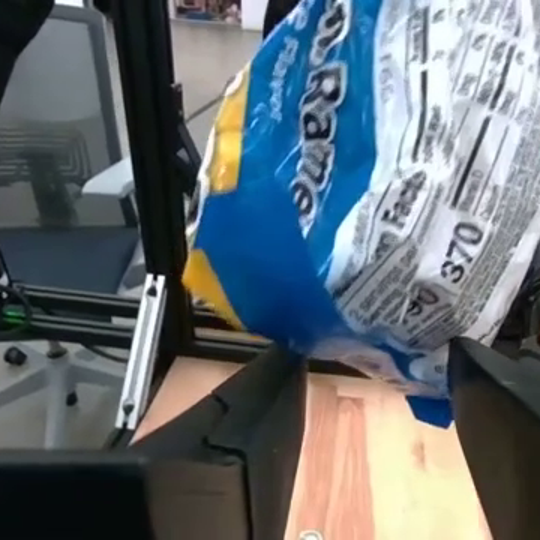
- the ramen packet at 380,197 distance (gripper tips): 3.7 centimetres
